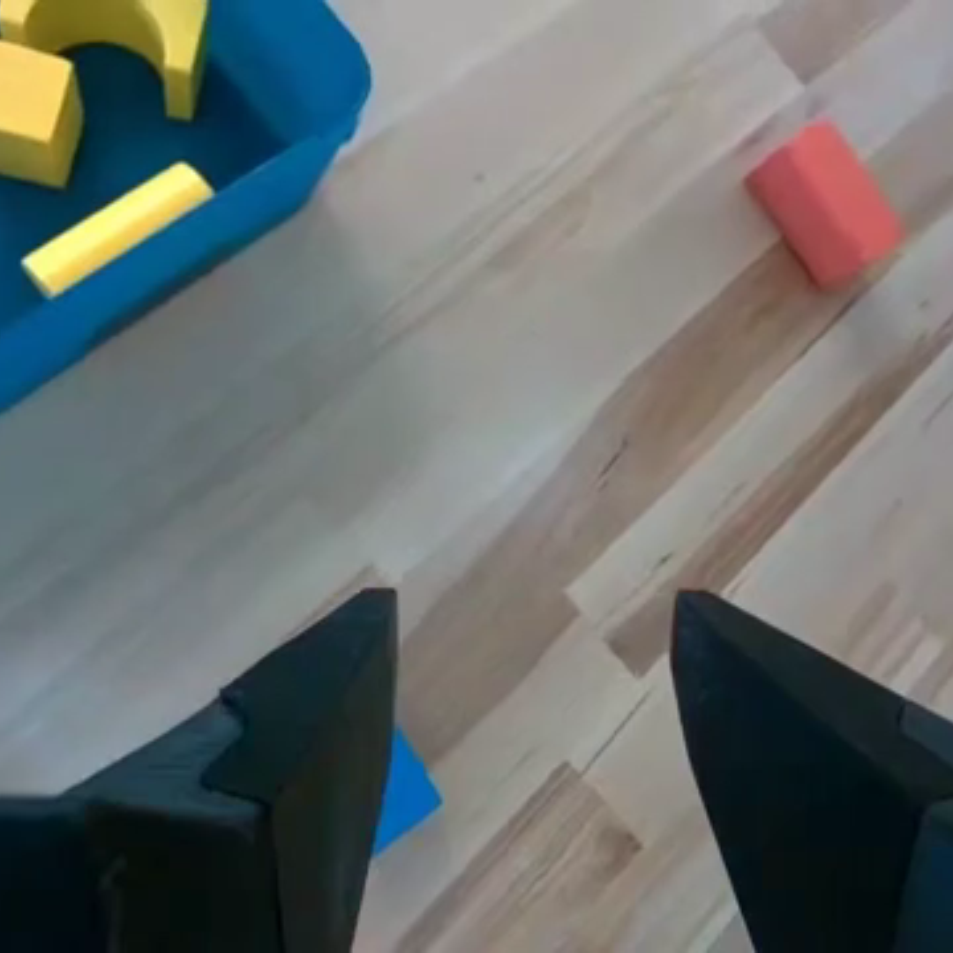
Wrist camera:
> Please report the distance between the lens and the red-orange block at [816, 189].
35.0 centimetres
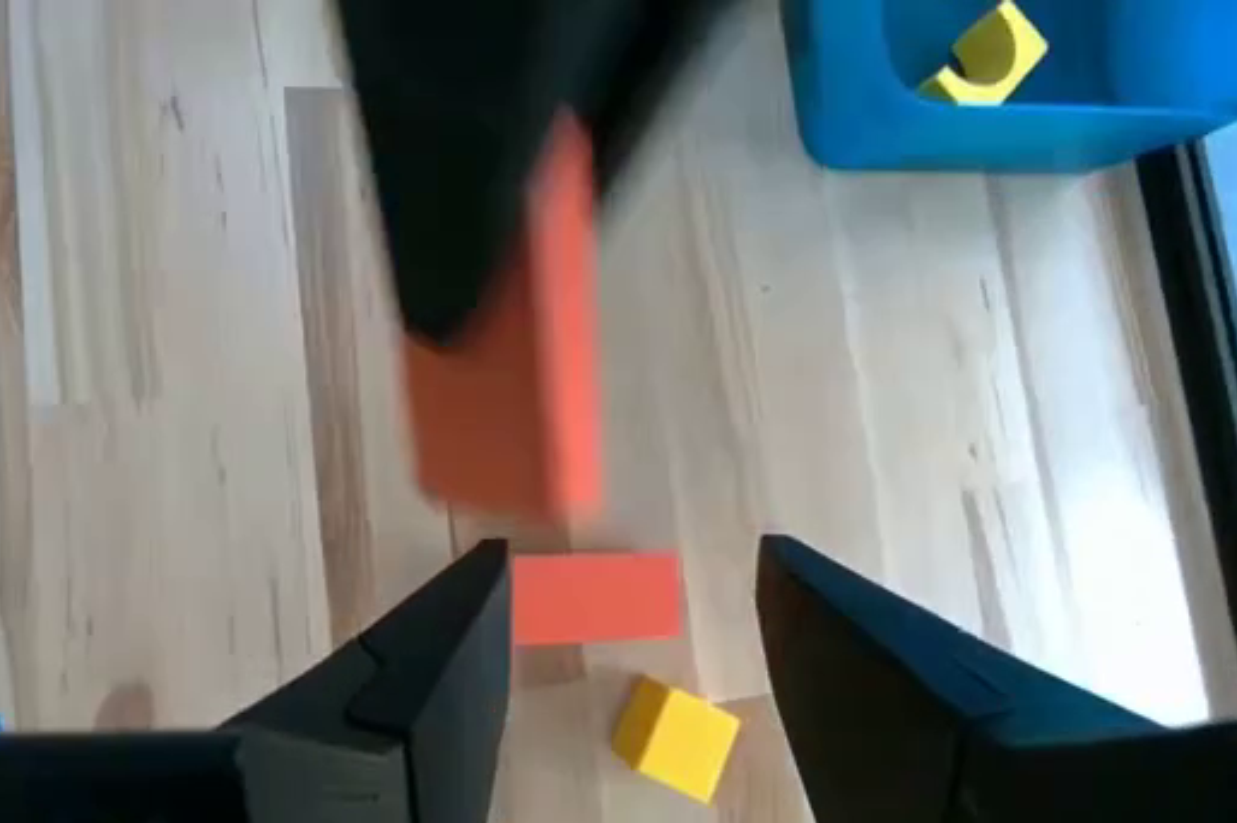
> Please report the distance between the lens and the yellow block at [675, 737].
26.5 centimetres
